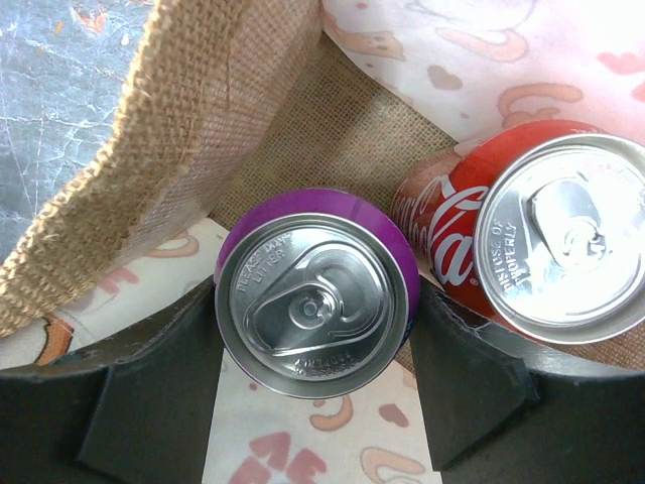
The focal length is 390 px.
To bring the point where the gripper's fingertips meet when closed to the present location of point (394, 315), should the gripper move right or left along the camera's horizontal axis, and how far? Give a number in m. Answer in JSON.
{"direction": "right", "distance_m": 0.022}

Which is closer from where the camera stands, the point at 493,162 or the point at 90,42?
the point at 493,162

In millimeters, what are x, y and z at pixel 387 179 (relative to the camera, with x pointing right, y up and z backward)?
(35, 34, -212)

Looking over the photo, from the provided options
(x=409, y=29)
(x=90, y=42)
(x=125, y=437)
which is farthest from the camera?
(x=90, y=42)

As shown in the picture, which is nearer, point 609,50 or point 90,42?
point 609,50

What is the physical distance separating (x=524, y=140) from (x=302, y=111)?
135 millimetres

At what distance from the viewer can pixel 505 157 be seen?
9.7 centimetres

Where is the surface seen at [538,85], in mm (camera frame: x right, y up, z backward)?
(70, 51, -127)

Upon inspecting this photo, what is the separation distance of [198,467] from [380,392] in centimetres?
10.6

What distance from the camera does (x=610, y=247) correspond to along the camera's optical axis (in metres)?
0.097

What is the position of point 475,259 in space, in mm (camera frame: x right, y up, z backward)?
(38, -4, -98)

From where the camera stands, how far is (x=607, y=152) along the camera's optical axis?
9.4 centimetres

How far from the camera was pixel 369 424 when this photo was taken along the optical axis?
16.9cm

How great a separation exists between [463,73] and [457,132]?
0.171ft

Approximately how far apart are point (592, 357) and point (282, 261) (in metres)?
0.206

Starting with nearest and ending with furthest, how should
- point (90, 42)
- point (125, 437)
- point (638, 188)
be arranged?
point (125, 437) < point (638, 188) < point (90, 42)

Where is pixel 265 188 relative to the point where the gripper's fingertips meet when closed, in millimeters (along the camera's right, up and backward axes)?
(-30, 47, -68)

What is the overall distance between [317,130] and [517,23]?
0.383ft

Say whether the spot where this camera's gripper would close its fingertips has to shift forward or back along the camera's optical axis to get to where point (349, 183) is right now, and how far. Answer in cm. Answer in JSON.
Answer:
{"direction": "forward", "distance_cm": 6.4}

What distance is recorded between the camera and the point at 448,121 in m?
0.186

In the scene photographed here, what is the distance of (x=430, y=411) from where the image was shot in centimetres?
11.4

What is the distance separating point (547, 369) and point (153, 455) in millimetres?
77

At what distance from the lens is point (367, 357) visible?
0.110 metres

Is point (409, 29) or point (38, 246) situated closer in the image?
point (38, 246)

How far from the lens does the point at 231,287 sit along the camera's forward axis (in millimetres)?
108

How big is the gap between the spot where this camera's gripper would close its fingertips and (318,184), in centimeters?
8.1

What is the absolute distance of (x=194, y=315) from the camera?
0.345 ft
